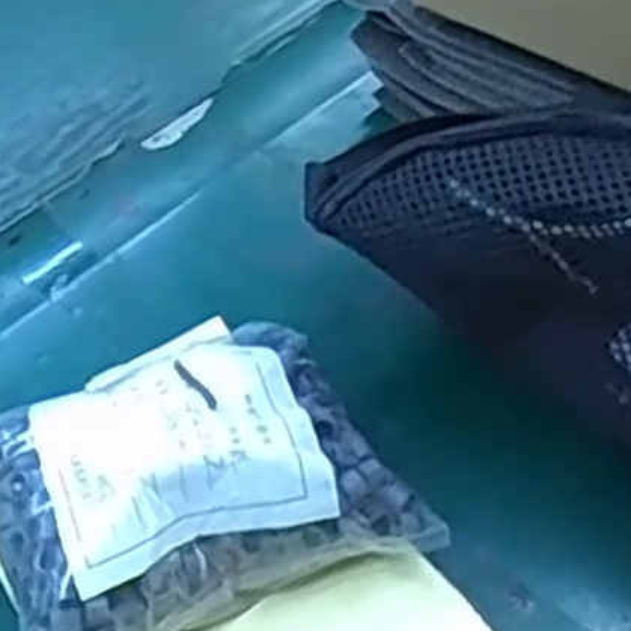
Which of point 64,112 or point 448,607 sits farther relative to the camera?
point 64,112

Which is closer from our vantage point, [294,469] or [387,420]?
[294,469]

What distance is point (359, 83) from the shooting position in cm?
55.8

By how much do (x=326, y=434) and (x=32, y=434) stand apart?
9.5 cm

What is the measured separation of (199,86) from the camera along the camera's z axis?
0.56 m

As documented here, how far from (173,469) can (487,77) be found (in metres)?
0.24

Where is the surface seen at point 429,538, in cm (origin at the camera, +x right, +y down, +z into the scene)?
(3.7, 7.2, 37.7)

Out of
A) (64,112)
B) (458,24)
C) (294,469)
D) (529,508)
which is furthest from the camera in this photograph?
(64,112)

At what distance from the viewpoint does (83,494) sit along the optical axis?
0.35 meters

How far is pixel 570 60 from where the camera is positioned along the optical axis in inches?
17.90

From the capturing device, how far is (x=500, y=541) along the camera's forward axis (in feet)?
1.30

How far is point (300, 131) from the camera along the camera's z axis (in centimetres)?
53.8

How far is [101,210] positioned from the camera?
1.652 ft

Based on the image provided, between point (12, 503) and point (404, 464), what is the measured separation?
0.14 metres

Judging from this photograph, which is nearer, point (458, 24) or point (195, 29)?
point (458, 24)

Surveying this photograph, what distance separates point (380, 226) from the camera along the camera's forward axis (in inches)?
15.61

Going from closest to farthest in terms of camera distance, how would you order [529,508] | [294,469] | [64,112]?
[294,469], [529,508], [64,112]

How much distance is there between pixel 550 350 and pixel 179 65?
276mm

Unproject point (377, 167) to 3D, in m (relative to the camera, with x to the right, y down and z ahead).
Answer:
(0.022, -0.052, 0.391)

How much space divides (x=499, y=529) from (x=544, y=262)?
0.09 m

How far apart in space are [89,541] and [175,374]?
6.1cm

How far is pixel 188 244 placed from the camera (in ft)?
1.63

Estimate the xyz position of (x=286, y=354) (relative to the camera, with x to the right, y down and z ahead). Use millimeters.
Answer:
(-10, 14, 409)
